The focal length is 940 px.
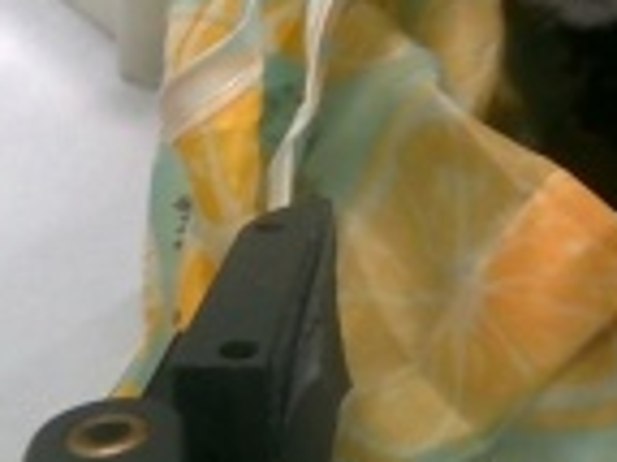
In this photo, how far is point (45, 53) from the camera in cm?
28.4

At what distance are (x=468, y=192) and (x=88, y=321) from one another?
0.133 meters

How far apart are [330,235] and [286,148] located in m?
0.028

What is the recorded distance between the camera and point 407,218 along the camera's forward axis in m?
0.110

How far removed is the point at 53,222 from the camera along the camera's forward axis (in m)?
0.237

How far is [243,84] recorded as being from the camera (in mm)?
136

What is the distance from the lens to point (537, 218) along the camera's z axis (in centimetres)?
9.8

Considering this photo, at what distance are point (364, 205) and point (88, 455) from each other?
2.22 inches

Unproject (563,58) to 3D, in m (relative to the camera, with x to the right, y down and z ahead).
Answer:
(0.028, -0.019, 0.101)

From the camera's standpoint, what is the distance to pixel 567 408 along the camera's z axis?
9.3 centimetres

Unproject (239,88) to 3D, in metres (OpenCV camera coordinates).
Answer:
(-0.010, -0.021, 0.137)

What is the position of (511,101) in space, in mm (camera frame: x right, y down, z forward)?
(26, -17, 117)

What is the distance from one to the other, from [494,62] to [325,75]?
2.3cm

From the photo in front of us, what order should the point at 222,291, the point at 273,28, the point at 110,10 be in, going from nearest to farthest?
1. the point at 222,291
2. the point at 273,28
3. the point at 110,10

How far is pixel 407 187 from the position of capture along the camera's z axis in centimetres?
11.1

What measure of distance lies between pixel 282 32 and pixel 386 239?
0.039 m

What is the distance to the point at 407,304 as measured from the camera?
0.339ft

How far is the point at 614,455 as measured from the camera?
9.0cm

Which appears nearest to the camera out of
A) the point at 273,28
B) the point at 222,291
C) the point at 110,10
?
the point at 222,291

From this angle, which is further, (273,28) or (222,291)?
(273,28)

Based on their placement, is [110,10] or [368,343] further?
[110,10]
